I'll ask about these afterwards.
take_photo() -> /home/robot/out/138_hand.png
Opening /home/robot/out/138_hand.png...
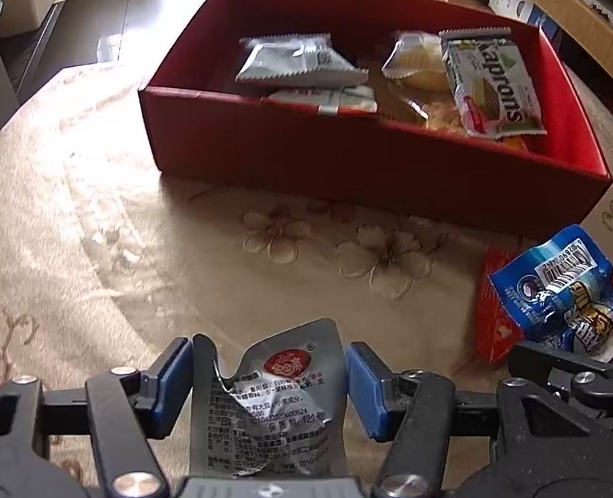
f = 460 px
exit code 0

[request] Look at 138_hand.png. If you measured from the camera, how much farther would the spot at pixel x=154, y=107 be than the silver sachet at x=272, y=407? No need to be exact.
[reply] ~0.10 m
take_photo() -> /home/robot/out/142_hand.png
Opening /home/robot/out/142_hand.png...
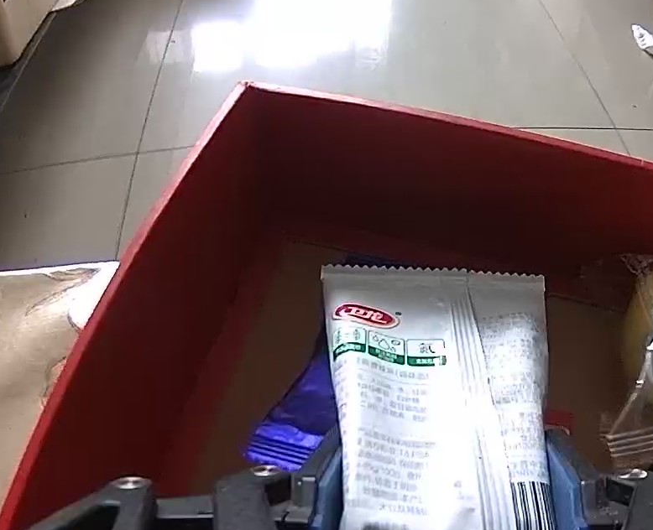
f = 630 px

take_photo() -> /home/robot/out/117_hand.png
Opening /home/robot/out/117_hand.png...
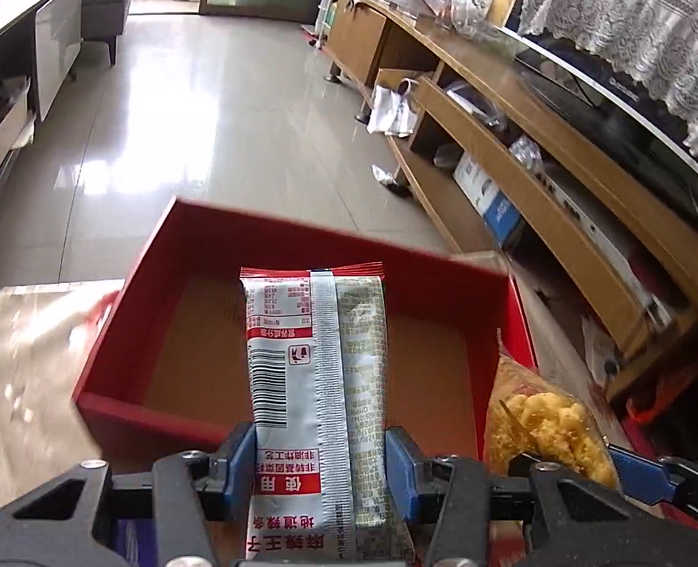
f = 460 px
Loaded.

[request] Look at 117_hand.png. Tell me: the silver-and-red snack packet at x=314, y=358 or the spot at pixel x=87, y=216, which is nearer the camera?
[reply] the silver-and-red snack packet at x=314, y=358
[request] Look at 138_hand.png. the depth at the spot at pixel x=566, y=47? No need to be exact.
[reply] ~0.67 m
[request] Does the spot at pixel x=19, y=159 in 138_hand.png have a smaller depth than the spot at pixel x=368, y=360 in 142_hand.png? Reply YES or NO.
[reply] NO
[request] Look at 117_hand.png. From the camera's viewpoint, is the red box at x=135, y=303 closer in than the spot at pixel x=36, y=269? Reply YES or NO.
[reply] YES
